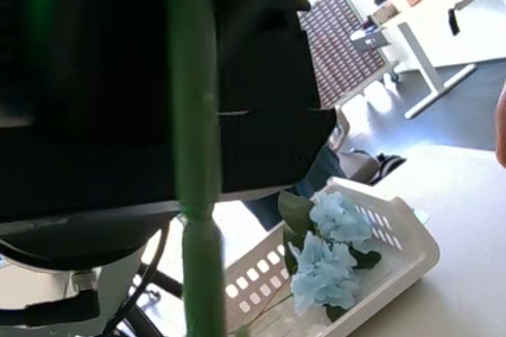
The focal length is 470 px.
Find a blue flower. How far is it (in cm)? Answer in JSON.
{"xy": [322, 272], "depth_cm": 68.8}
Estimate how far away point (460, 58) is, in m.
3.430
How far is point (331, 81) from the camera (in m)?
4.326
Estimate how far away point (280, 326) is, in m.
0.791
